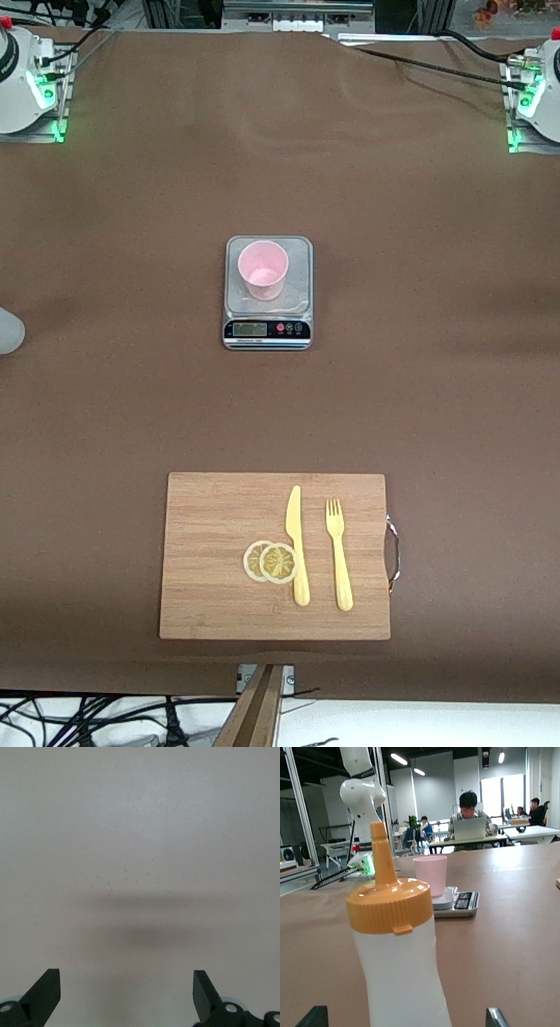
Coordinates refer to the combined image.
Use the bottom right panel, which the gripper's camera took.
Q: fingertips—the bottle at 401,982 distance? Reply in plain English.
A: Right now, the bottle at 401,982 is 29 mm from the gripper tips.
